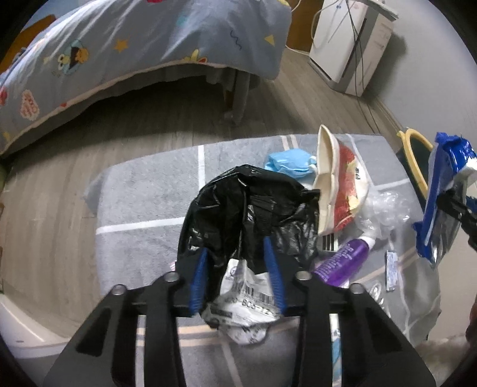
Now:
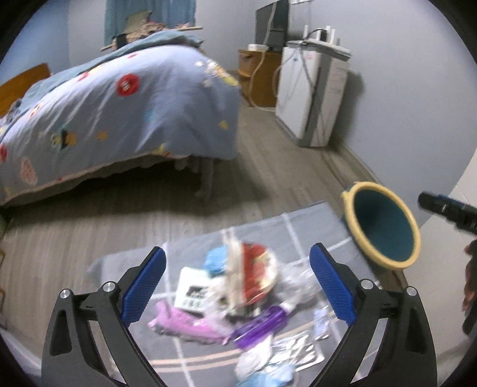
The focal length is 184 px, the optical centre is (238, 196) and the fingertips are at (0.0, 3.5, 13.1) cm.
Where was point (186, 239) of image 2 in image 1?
[233, 141]
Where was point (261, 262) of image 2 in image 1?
[351, 171]
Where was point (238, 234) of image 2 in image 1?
[302, 143]
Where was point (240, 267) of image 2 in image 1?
[337, 169]
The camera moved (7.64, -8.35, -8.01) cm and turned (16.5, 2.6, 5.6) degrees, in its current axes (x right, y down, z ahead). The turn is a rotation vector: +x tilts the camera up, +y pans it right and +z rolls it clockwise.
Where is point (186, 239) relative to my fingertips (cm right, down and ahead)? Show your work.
In image 1: (233, 141)
Lens distortion: too large to triangulate
Estimated depth ≈ 33.1 cm
Right of the camera ≈ -9.8 cm
Down from the camera ≈ 8.1 cm
Offset = (right, down, depth) - fingertips = (-9.8, 8.1, 33.1) - (0.0, 3.5, 13.1) = (-9.8, 4.6, 20.0) cm
Between the fingers? no
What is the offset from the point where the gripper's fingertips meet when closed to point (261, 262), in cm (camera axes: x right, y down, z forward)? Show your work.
In image 1: (351, 171)
Lens distortion: too large to triangulate
Estimated depth ≈ 25.3 cm
Right of the camera ≈ 3.3 cm
Down from the camera ≈ 9.5 cm
Offset = (right, down, depth) - fingertips = (3.3, 9.5, 25.3) - (0.0, 3.5, 13.1) = (3.3, 6.0, 12.2) cm
Between the fingers? no
